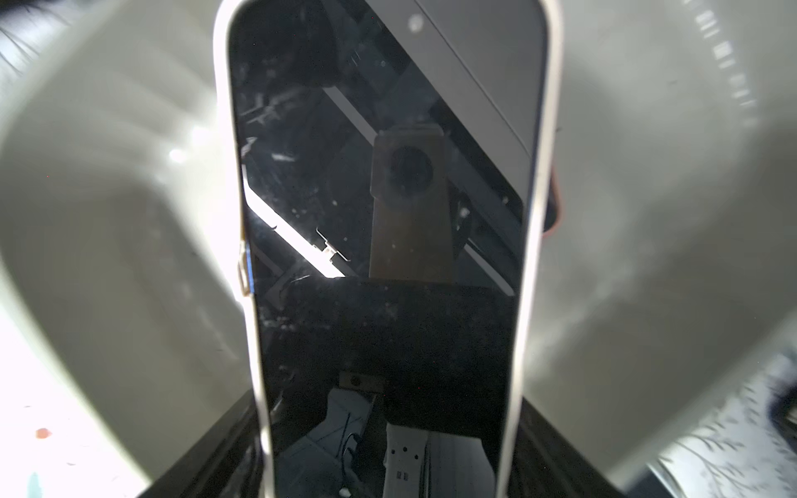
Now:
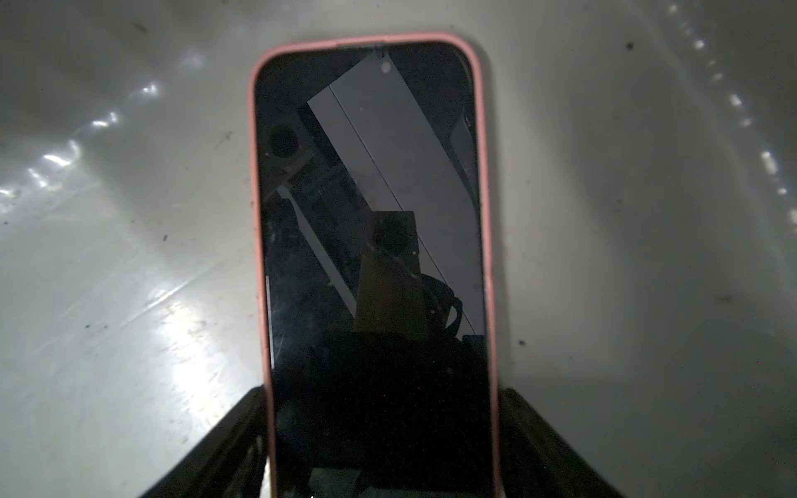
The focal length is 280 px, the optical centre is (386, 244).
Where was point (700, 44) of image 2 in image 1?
out of view
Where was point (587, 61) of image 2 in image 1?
out of view
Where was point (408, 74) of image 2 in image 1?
out of view
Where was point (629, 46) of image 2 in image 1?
out of view
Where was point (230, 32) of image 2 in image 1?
out of view
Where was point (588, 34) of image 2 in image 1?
out of view
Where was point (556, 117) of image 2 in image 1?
out of view
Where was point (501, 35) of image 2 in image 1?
out of view
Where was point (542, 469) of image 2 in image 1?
on the gripper
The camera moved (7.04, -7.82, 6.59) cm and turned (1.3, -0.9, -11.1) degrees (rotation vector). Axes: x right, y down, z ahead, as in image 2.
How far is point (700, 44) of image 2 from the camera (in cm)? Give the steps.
Match in image 1: out of view, so can't triangulate
Estimated depth ≈ 9.7 cm
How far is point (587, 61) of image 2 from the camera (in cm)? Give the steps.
Match in image 1: out of view, so can't triangulate
Estimated depth ≈ 9.8 cm
